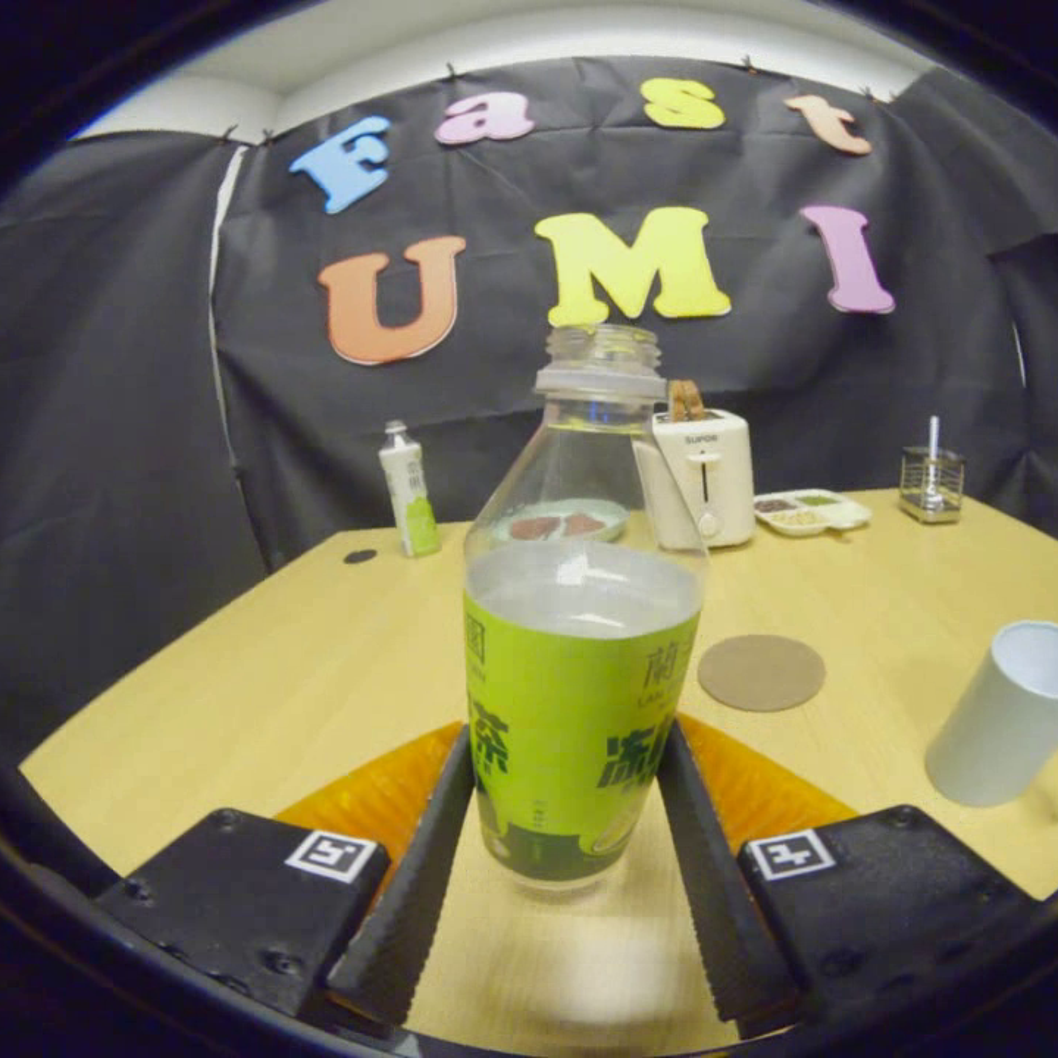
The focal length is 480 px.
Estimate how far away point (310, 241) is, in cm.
70.1
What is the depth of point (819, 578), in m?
0.446
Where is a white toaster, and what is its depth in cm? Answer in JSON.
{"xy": [700, 443], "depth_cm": 49.3}
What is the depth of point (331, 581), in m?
0.571
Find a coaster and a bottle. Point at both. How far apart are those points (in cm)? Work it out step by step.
Coaster: at (758, 673), depth ≈ 31.4 cm
Bottle: at (582, 548), depth ≈ 10.1 cm
Gap across the image ≈ 17.3 cm
Depth gap = 31.4 − 10.1 = 21.3 cm
Distance = √(gap across the image² + depth gap²) = √(17.3² + 21.3²) = 27.4 cm
